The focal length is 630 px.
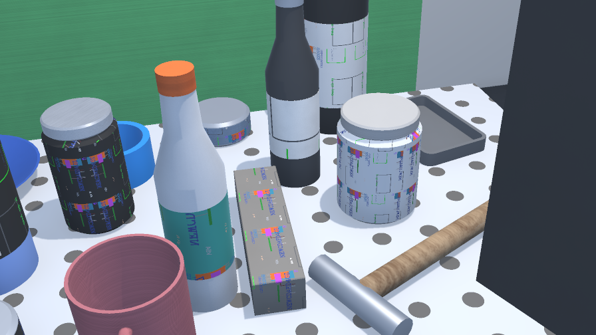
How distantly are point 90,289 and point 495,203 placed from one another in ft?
1.066

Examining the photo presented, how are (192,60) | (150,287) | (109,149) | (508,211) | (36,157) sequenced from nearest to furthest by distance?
1. (508,211)
2. (150,287)
3. (109,149)
4. (36,157)
5. (192,60)

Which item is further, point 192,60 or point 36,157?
point 192,60

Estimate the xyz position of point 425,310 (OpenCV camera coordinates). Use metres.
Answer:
(0.116, 0.131, 0.581)

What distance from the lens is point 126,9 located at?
105.7cm

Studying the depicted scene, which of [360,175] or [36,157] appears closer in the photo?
[360,175]

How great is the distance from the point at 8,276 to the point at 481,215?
0.475 meters

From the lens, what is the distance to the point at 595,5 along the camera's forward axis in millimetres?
325

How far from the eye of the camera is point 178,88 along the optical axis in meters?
0.481

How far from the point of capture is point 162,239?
515 mm

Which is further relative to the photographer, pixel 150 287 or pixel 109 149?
pixel 109 149

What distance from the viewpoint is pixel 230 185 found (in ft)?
2.500

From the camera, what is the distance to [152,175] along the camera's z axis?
2.580 feet

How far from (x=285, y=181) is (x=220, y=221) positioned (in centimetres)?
21.5

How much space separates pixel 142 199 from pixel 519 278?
0.456 meters

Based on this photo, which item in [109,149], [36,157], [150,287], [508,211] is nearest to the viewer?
[508,211]

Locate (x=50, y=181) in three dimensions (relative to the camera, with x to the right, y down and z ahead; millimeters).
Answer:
(-304, 18, 782)

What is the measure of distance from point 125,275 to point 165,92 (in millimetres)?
165

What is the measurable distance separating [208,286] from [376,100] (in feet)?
0.863

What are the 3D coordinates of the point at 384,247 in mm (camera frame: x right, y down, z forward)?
(90, 83, 657)

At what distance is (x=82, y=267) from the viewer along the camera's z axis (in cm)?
50.3

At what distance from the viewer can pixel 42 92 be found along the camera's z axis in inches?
43.31

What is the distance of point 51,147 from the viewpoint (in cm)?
63.1
